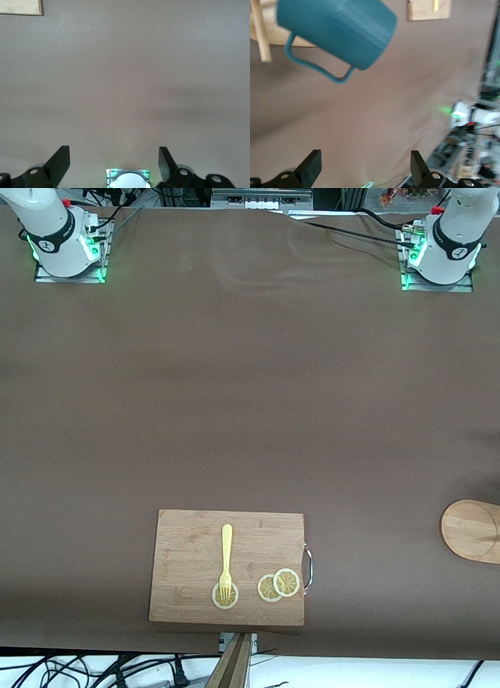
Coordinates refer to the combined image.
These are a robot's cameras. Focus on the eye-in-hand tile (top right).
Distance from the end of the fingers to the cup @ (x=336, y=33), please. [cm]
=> 12.7 cm
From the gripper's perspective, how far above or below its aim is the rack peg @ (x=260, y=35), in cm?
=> up 16.4 cm
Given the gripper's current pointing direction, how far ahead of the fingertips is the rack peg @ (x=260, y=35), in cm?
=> 13.0 cm
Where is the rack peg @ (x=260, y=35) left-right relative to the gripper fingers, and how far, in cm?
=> left 20.6 cm
